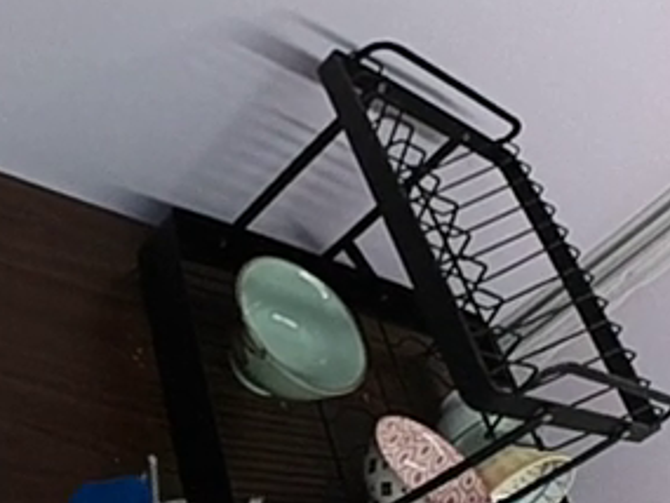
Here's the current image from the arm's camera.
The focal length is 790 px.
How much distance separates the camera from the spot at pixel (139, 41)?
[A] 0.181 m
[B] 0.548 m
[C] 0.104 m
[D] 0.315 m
[B] 0.548 m
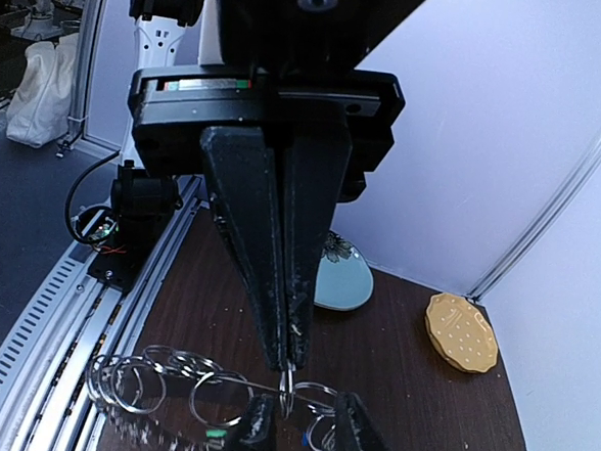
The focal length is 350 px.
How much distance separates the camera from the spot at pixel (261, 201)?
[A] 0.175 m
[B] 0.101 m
[B] 0.101 m
